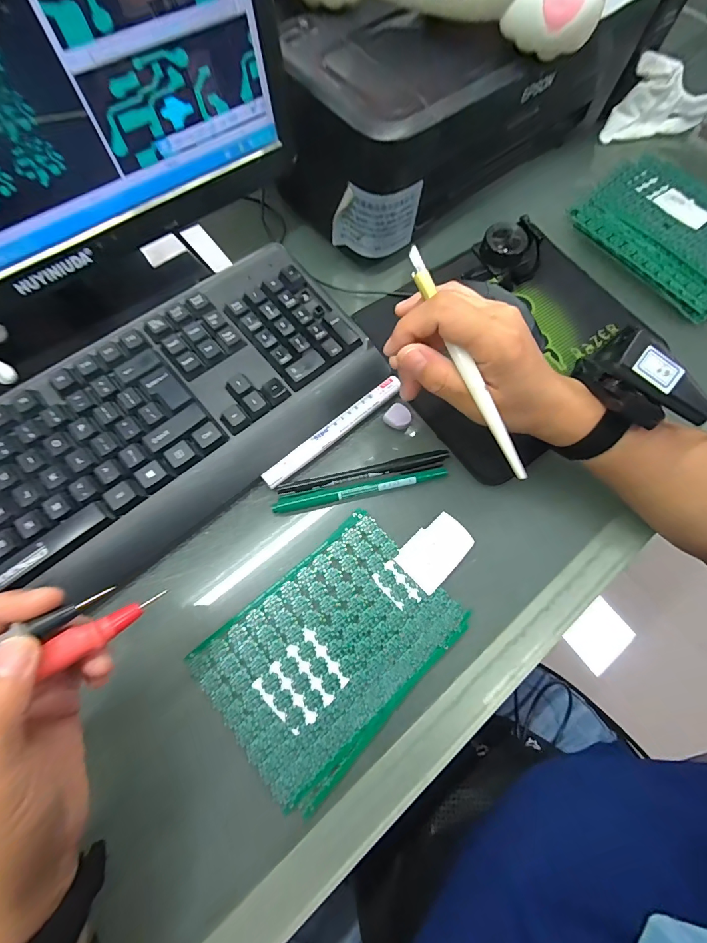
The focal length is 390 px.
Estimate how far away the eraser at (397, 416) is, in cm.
33.4
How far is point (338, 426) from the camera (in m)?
0.317
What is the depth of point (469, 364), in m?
0.227
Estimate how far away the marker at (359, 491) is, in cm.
31.1
